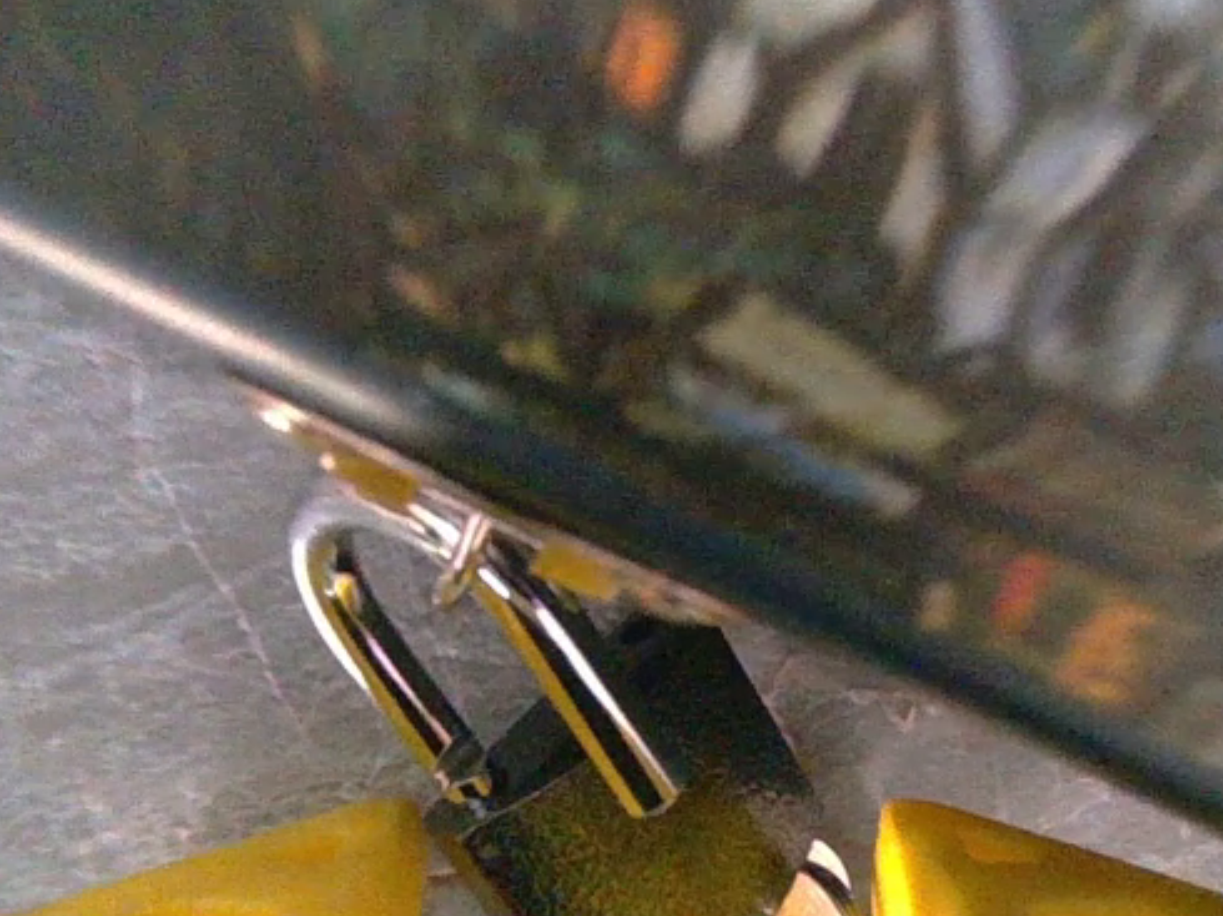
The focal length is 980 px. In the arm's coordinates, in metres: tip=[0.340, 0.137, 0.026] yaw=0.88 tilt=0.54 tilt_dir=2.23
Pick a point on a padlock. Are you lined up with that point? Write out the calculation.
Padlock: at (632, 832)
Where the gripper would land: (655, 847)
Error right in the image ~ -0.003 m
Error up in the image ~ 0.003 m
Image right, in the arm's axes = (cos(yaw), sin(yaw)) = (cos(0.88), sin(0.88)) = (0.637, 0.771)
Image up, in the arm's axes = (-sin(yaw), cos(yaw)) = (-0.771, 0.637)
Move = error right * image right + error up * image up = -0.003 * (0.637, 0.771) + 0.003 * (-0.771, 0.637) = (-0.004, 0.000) m
New position = tip + move = (0.340, 0.137) + (-0.004, 0.000) = (0.336, 0.137) m
Length of the move = sqrt((-0.004)**2 + 0.000**2) = 0.004 m
Lined up (within 0.02 m)? 0.004 < 0.02, so yes
